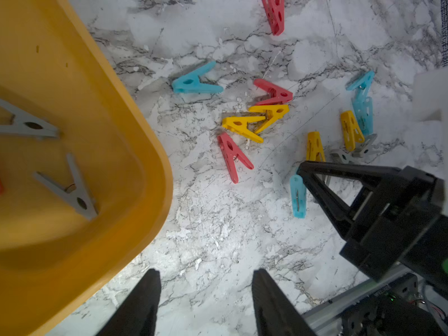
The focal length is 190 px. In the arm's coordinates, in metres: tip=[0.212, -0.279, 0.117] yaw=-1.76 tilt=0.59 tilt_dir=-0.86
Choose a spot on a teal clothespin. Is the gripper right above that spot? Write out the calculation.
Teal clothespin: pixel (299, 189)
Spot straight below the gripper: (163, 221)
Offset right in the picture: about 0.145 m
Offset up in the picture: about 0.028 m
Picture right, in the arm's axes = (cos(yaw), sin(yaw)) = (cos(-1.76), sin(-1.76)) = (-0.188, -0.982)
Picture up, in the arm's axes = (-sin(yaw), cos(yaw)) = (0.982, -0.188)
Move = offset right * picture right + offset up * picture up = 0.145 * (-0.188, -0.982) + 0.028 * (0.982, -0.188) = (0.000, -0.148) m
Target = tip + move = (0.212, -0.279) + (0.000, -0.148) = (0.212, -0.427) m
Distance to move = sqrt(0.000^2 + (-0.148)^2) = 0.148 m
Lined up (within 0.02 m)? 0.148 >= 0.02, so no
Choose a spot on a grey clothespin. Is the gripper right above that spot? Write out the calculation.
Grey clothespin: pixel (77, 197)
Spot straight below the gripper: (163, 221)
Offset right in the picture: about -0.073 m
Offset up in the picture: about 0.029 m
Picture right, in the arm's axes = (cos(yaw), sin(yaw)) = (cos(-1.76), sin(-1.76)) = (-0.188, -0.982)
Picture up, in the arm's axes = (-sin(yaw), cos(yaw)) = (0.982, -0.188)
Move = offset right * picture right + offset up * picture up = -0.073 * (-0.188, -0.982) + 0.029 * (0.982, -0.188) = (0.042, 0.066) m
Target = tip + move = (0.212, -0.279) + (0.042, 0.066) = (0.254, -0.213) m
Distance to move = sqrt(0.042^2 + 0.066^2) = 0.078 m
Lined up (within 0.02 m)? 0.078 >= 0.02, so no
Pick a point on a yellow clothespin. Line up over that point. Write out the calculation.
Yellow clothespin: pixel (235, 124)
Spot straight below the gripper: (163, 221)
Offset right in the picture: about 0.082 m
Offset up in the picture: about 0.097 m
Picture right, in the arm's axes = (cos(yaw), sin(yaw)) = (cos(-1.76), sin(-1.76)) = (-0.188, -0.982)
Picture up, in the arm's axes = (-sin(yaw), cos(yaw)) = (0.982, -0.188)
Move = offset right * picture right + offset up * picture up = 0.082 * (-0.188, -0.982) + 0.097 * (0.982, -0.188) = (0.080, -0.099) m
Target = tip + move = (0.212, -0.279) + (0.080, -0.099) = (0.292, -0.378) m
Distance to move = sqrt(0.080^2 + (-0.099)^2) = 0.127 m
Lined up to begin with (within 0.02 m)? 0.127 >= 0.02, so no
